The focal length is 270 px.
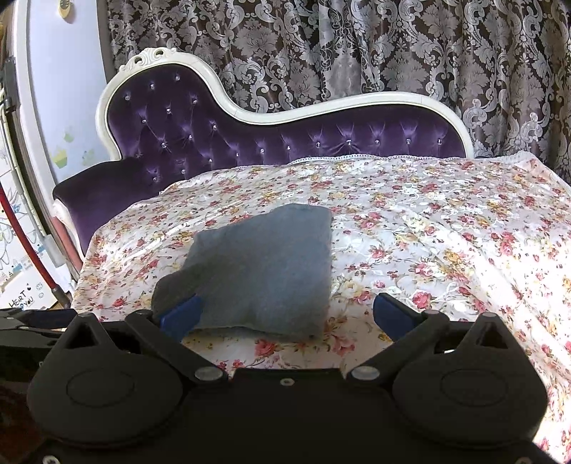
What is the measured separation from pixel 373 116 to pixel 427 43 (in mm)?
289

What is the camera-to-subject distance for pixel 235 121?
81.0 cm

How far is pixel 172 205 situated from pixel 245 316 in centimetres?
49.7

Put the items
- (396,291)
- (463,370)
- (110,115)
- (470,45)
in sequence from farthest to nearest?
(110,115)
(470,45)
(396,291)
(463,370)

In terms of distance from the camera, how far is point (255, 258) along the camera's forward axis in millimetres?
312

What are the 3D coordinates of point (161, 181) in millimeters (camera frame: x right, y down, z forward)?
(-443, -184, 835)

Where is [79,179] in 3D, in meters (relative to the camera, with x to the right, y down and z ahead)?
(-0.628, -0.165, 0.602)

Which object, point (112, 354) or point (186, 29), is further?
point (186, 29)

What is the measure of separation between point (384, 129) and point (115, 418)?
31.00 inches

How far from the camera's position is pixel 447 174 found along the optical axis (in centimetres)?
53.5

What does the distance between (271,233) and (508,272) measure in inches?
13.78

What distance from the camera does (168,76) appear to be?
73.2 cm

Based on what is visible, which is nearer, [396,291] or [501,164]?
[396,291]

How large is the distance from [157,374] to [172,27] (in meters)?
1.119

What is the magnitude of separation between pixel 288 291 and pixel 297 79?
704mm

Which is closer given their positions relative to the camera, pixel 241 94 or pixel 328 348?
pixel 328 348

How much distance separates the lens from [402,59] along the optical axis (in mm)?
589

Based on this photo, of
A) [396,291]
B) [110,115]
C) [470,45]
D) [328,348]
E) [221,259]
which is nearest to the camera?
[328,348]

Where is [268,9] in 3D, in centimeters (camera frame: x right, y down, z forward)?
(-6.5, -70.1, 60.7)

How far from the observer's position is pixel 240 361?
236mm

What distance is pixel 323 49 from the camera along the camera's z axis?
616 millimetres

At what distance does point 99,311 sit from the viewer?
0.294 m

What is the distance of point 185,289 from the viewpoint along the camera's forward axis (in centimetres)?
27.1
